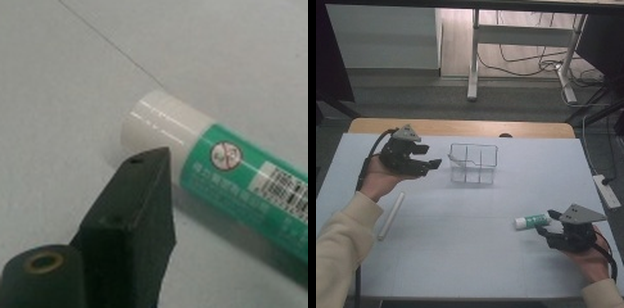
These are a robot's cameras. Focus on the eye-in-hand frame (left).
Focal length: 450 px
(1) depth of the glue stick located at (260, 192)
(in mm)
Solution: Approximately 133 mm
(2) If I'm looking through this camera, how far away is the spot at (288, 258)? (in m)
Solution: Approximately 0.143 m
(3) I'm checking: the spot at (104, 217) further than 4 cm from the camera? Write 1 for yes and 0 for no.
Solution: 1
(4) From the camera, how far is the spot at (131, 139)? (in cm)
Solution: Approximately 15.4 cm
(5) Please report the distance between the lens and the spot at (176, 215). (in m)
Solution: Approximately 0.156 m
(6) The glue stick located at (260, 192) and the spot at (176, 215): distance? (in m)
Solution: Approximately 0.035 m
